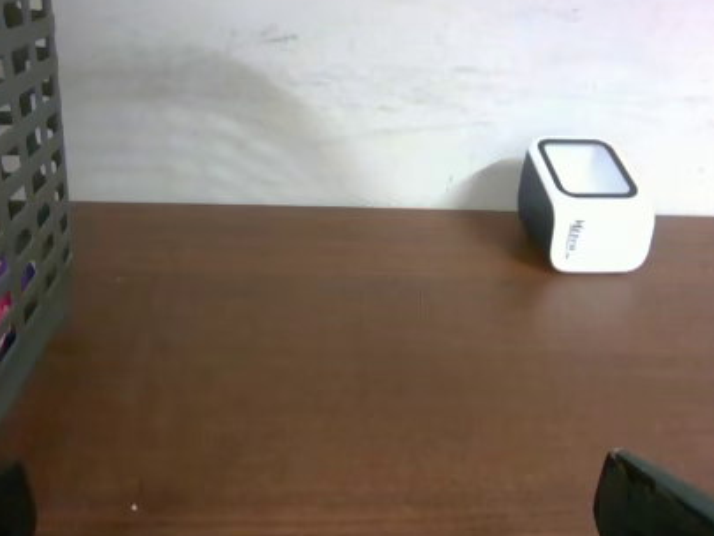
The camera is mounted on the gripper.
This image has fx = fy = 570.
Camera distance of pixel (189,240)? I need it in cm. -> 54.4
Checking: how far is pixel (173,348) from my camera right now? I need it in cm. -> 39.3
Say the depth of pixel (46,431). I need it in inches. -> 12.5
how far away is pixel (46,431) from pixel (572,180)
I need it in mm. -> 460
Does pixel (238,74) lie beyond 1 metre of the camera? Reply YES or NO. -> NO
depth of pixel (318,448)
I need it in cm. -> 32.2
